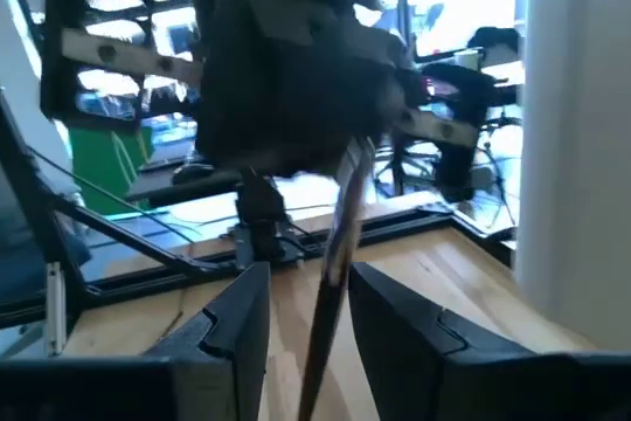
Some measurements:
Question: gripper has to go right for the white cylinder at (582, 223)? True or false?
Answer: true

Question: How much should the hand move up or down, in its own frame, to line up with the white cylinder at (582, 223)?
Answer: 3.0 centimeters down

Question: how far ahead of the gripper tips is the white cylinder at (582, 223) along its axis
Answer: 11.3 centimeters

